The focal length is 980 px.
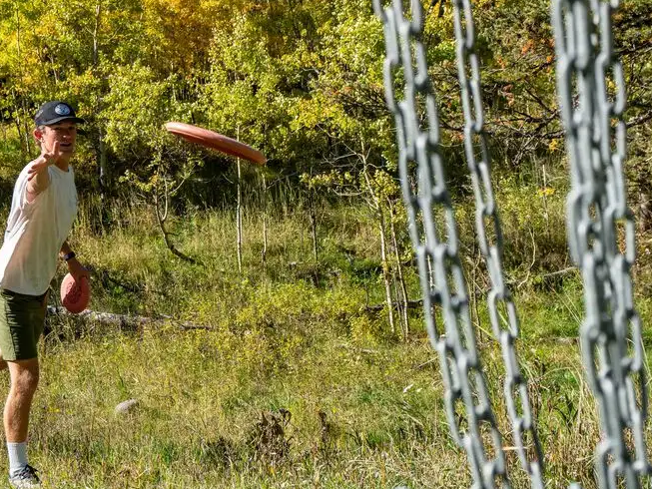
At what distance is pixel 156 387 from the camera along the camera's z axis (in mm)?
9212

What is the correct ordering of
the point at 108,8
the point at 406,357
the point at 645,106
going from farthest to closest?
the point at 108,8 > the point at 406,357 > the point at 645,106

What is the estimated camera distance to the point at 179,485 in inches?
194

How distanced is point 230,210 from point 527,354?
1232 centimetres

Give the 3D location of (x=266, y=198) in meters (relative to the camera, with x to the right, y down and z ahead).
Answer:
(-1.19, -0.92, 19.49)

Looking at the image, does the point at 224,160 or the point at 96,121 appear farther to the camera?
the point at 224,160

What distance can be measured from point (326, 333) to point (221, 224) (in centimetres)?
667

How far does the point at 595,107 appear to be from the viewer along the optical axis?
121 centimetres

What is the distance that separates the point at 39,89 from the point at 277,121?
203 inches

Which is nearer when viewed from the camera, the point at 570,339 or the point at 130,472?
the point at 130,472

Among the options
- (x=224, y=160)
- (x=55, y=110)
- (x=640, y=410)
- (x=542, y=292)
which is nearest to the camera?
(x=640, y=410)

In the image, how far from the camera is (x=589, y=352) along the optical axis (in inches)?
44.4

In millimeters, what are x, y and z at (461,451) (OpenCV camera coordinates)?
(702, 1073, 5079)

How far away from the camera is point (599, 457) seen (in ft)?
3.76

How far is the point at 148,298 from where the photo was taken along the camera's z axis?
47.7 ft

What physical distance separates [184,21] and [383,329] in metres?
12.3

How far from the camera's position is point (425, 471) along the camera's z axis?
15.9ft

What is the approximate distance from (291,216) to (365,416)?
1108cm

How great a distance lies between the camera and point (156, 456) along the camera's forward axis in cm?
591

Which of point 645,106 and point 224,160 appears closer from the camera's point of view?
point 645,106

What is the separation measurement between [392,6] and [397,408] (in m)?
7.02

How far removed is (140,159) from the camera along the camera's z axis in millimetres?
21235

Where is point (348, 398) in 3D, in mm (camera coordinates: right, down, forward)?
(207, 1400, 8886)
